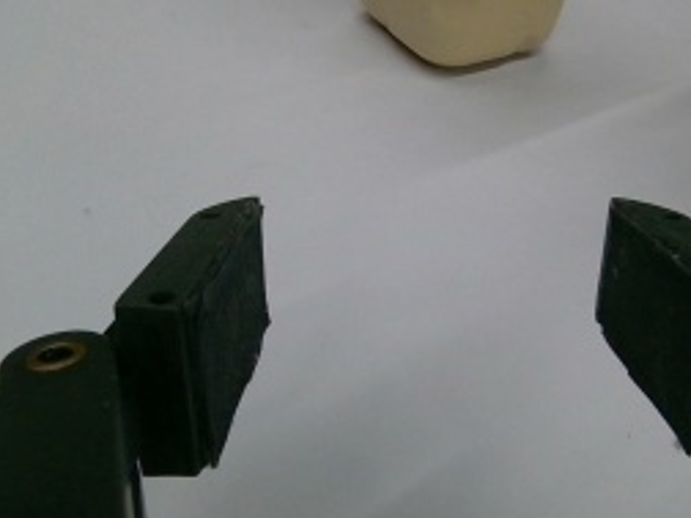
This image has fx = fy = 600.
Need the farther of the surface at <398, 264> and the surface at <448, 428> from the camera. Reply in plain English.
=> In terms of distance to the camera, between the surface at <398, 264> and the surface at <448, 428> the larger belongs to the surface at <398, 264>.
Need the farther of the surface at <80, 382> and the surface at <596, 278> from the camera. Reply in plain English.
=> In terms of distance to the camera, between the surface at <80, 382> and the surface at <596, 278> the larger belongs to the surface at <596, 278>.
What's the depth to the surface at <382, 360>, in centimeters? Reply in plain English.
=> The surface at <382, 360> has a depth from the camera of 17.2 centimetres.
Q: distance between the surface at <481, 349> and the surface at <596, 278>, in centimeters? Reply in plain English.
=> Measured in 3D, the distance from the surface at <481, 349> to the surface at <596, 278> is 5.4 centimetres.
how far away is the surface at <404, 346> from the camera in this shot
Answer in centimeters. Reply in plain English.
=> In this image, the depth of the surface at <404, 346> is roughly 17.6 centimetres.
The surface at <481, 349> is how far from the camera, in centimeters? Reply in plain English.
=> The depth at the surface at <481, 349> is 17.7 centimetres.
